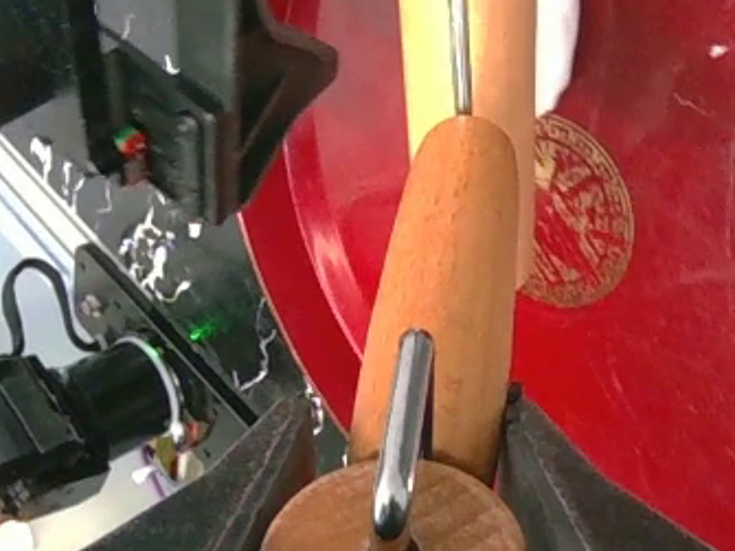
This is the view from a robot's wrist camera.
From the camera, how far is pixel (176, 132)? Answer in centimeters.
27.8 centimetres.
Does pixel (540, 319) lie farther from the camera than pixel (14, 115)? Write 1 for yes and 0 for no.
1
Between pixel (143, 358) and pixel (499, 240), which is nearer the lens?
Pixel (499, 240).
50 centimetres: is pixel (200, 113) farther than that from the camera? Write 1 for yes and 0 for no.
0
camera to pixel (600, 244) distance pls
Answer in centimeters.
31.6 centimetres.
